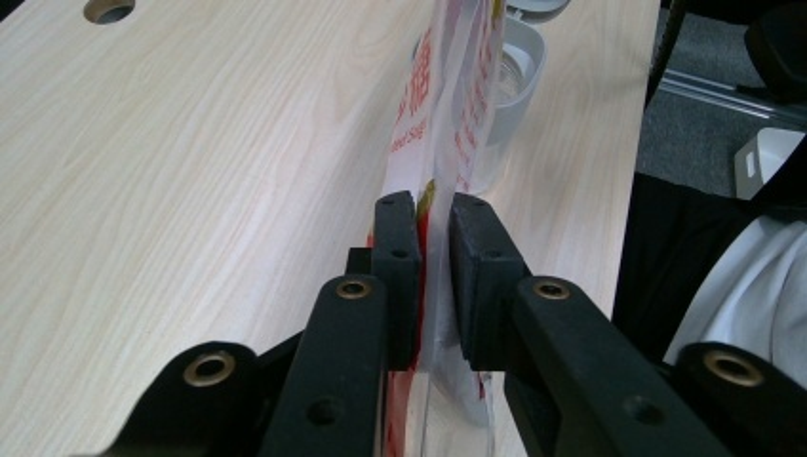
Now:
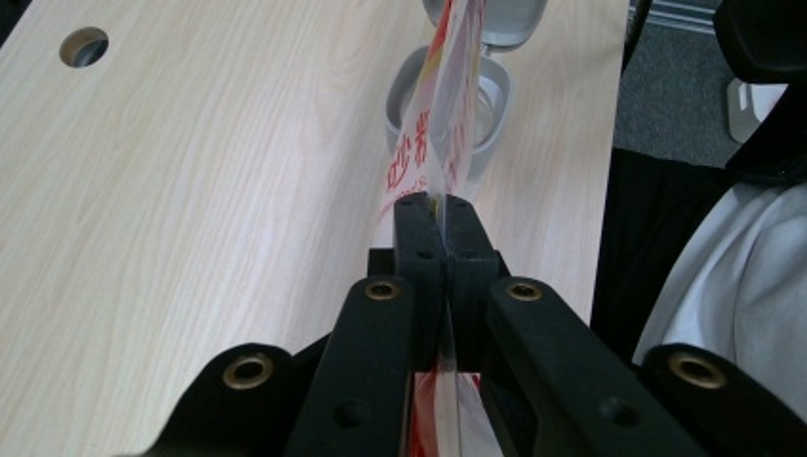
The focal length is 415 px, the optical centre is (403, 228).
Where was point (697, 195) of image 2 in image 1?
[721, 220]
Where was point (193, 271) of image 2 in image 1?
[178, 228]
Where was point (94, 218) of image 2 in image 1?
[83, 163]
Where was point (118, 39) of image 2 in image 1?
[146, 2]
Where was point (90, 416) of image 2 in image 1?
[28, 372]
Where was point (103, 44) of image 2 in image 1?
[131, 8]
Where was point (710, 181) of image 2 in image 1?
[735, 209]
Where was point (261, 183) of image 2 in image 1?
[267, 149]
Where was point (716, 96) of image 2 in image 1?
[723, 162]
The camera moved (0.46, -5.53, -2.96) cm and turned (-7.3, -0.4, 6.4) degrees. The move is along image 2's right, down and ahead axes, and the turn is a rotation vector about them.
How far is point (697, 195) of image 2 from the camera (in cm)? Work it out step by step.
Match in image 1: (721, 220)
Lens distortion: small
Corrected for the turn = (721, 220) rotated by (7.3, 0.4, -6.4) degrees = (725, 130)
Shift in y = 130 - 195 = -65 px
Pixels from centre = 130 - 228 = -98 px
Depth = (focal length * move down - pixels from centre * move ahead) / shift = (415 * (-5.53) - (-98) * (-2.96)) / (-65) = (-2294.95 - 290.08) / (-65) = -2585.03 / (-65) = 39.8 cm
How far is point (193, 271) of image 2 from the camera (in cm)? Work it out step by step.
Match in image 1: (178, 228)
Lens distortion: small
Corrected for the turn = (178, 228) rotated by (7.3, 0.4, -6.4) degrees = (179, 200)
Shift in y = 200 - 271 = -71 px
Pixels from centre = 200 - 228 = -28 px
Depth = (focal length * move down - pixels from centre * move ahead) / shift = (415 * (-5.53) - (-28) * (-2.96)) / (-71) = (-2294.95 - 82.88) / (-71) = -2377.83 / (-71) = 33.5 cm
